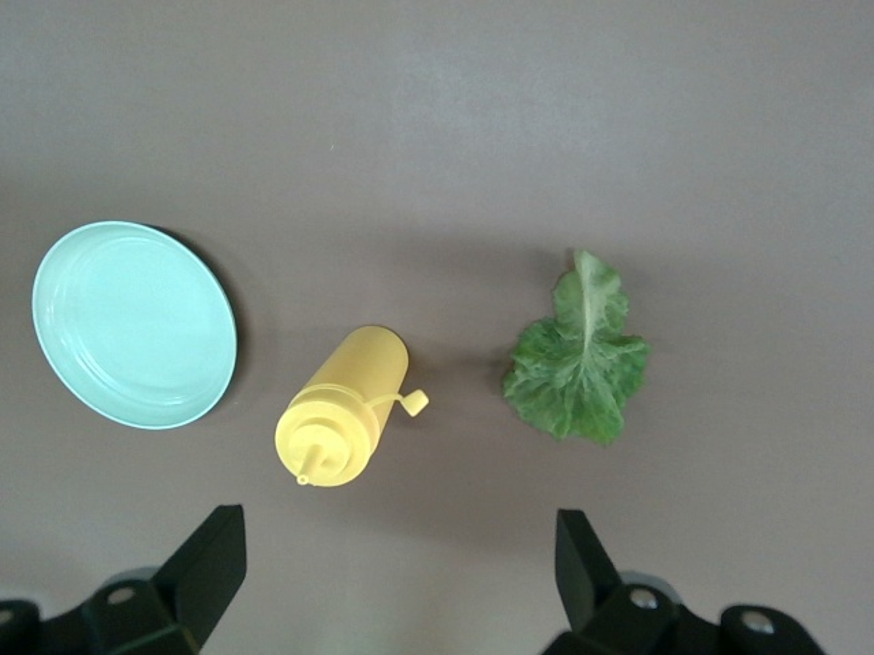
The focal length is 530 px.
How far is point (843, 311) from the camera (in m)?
0.425
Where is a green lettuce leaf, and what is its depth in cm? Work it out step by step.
Position in the image: (568, 385)
Edge pixels: (544, 431), (621, 291)
Size in the image = sqrt((621 - 544)^2 + (431 - 291)^2) = 160 px
Physical size ≈ 14.1 cm
Depth = focal length * physical size / size in the image = 530 * 14.1 / 160 = 46.7 cm
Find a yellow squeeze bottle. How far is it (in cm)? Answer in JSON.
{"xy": [329, 430], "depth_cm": 31.9}
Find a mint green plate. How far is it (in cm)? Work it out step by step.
Position in the image: (131, 314)
Edge pixels: (55, 244), (213, 403)
Size in the image = sqrt((213 - 55)^2 + (403 - 244)^2) = 224 px
Physical size ≈ 19.7 cm
Depth = focal length * physical size / size in the image = 530 * 19.7 / 224 = 46.6 cm
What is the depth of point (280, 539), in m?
0.561
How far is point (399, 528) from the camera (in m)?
0.538
